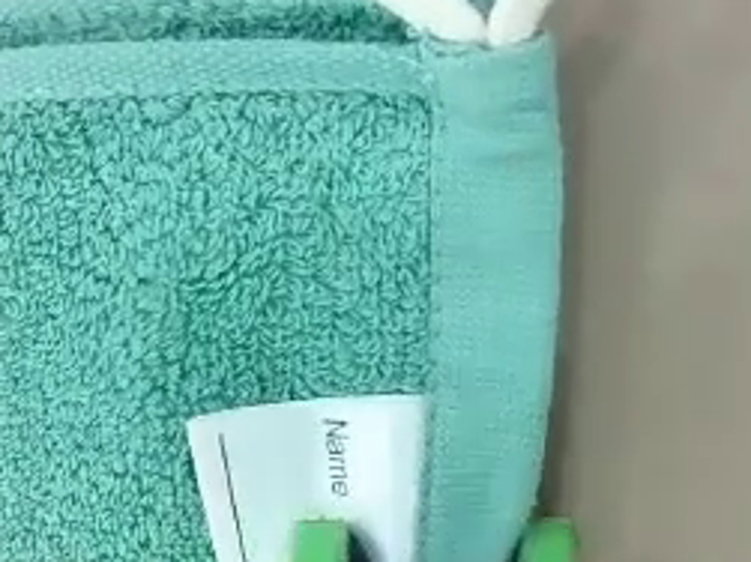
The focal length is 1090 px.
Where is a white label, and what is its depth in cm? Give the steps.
Location: (276, 467)
Opposite edges: (204, 502), (417, 502)
Apparent size = 417 − 204 = 213 px
True size ≈ 2.9 cm
Distance from the camera = focal length × true size / apparent size = 1090 × 2.9 / 213 = 14.8 cm
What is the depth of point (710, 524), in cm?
15.0
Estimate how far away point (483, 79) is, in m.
0.13
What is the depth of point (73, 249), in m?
0.14
